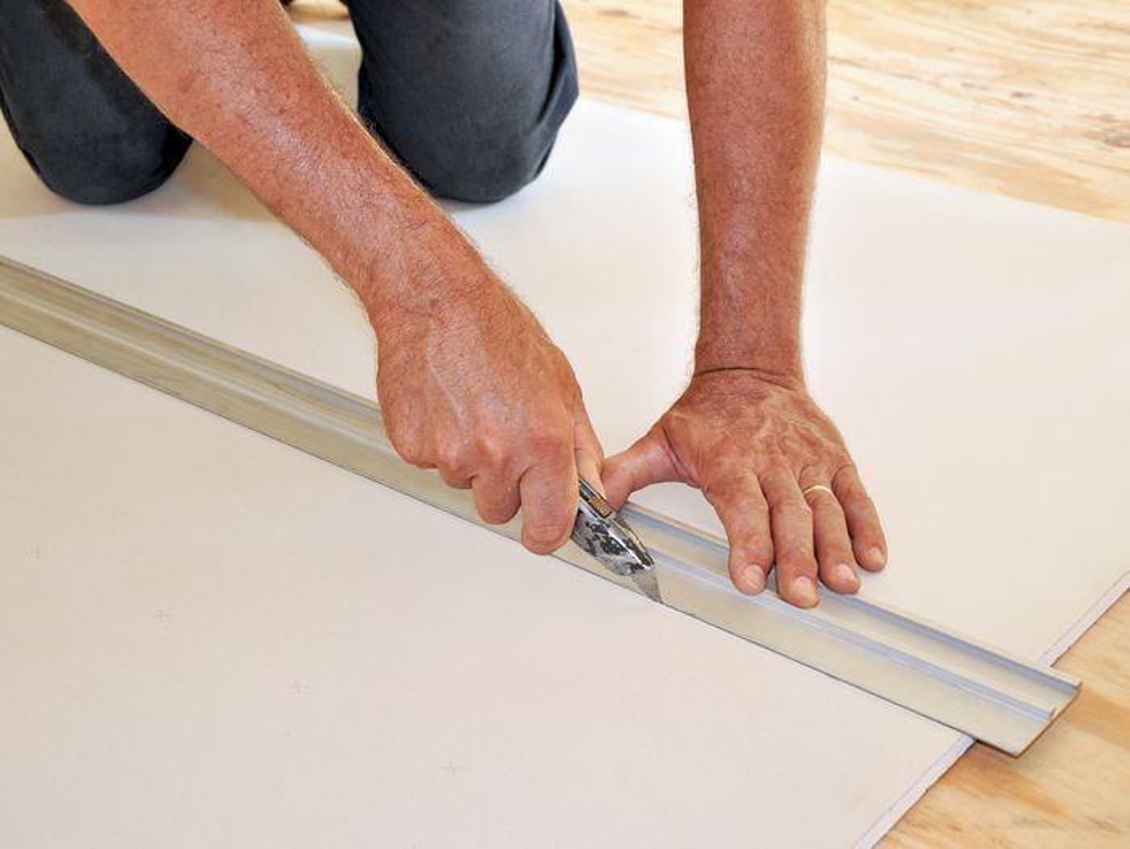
The estimated depth of the utility knife from the camera is 4.0 feet.
A string stretched from the surface at (522,599) to the utility knife seen at (614,541) would measure 0.3 feet.
The Euclidean distance from the surface at (46,531) to the surface at (278,149) measures 1.0 feet.
The camera depth at the surface at (278,149) is 3.9 feet.
Looking through the camera, the surface at (265,123) is about 3.9 feet away.
From where the picture was taken, the surface at (46,531) is about 4.4 feet away.
In camera coordinates, the surface at (522,599) has a depth of 4.2 feet.
